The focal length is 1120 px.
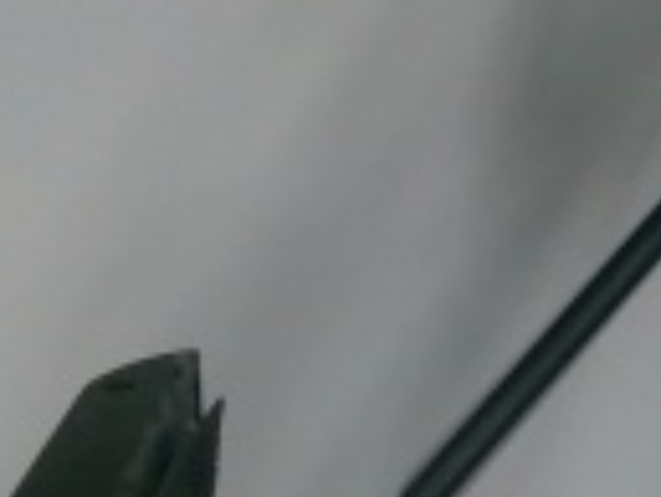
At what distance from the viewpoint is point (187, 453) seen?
92 millimetres

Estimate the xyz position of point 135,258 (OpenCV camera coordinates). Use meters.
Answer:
(-0.045, 0.003, 0.261)

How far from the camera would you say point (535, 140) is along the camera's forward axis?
276 millimetres

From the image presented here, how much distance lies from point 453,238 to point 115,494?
0.617 feet

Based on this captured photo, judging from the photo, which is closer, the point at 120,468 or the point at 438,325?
the point at 120,468

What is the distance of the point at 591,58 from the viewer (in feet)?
0.955

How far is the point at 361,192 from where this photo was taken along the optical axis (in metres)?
0.269

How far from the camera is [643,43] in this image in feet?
0.962

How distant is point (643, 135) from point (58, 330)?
147 mm

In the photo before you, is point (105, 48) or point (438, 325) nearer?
point (438, 325)

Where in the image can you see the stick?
(586,325)

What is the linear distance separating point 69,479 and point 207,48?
0.230 meters

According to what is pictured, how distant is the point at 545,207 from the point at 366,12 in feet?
0.257

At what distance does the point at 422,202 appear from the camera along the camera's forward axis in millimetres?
266

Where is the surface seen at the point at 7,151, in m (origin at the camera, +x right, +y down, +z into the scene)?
(-0.080, -0.024, 0.283)

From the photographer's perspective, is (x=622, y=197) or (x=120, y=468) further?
(x=622, y=197)

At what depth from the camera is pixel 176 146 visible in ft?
0.921

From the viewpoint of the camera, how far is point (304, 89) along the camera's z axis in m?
0.290
